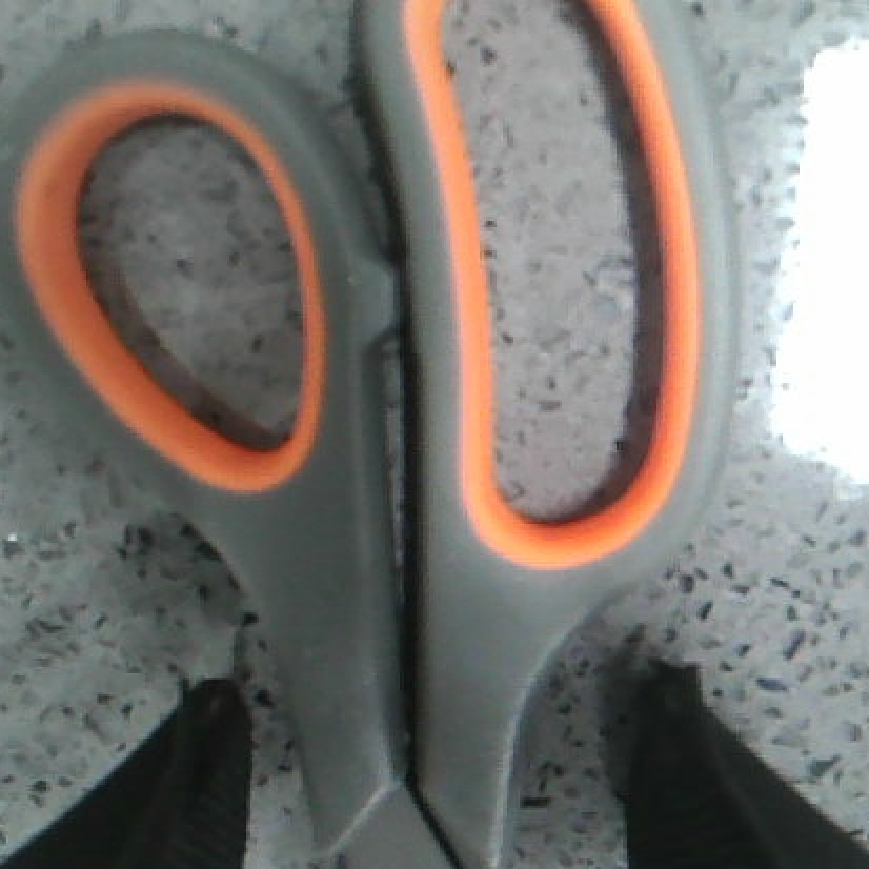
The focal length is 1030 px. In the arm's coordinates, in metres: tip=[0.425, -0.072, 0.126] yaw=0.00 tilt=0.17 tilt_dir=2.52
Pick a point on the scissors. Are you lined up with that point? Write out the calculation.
Scissors: pixel (411, 783)
Where the gripper would land: (445, 749)
Offset right in the picture: about -0.004 m
Offset up in the picture: about -0.006 m
Picture right, in the arm's axes = (cos(yaw), sin(yaw)) = (cos(0.00), sin(0.00)) = (1.000, 0.000)
Picture up, in the arm's axes = (-sin(yaw), cos(yaw)) = (0.000, 1.000)
Move = offset right * picture right + offset up * picture up = -0.004 * (1.000, 0.000) + (-0.006) * (0.000, 1.000) = (-0.004, -0.006) m
Target = tip + move = (0.425, -0.072) + (-0.004, -0.006) = (0.421, -0.078) m
Distance to move = sqrt((-0.004)^2 + (-0.006)^2) = 0.007 m
Lined up (within 0.02 m)? 0.007 < 0.02, so yes
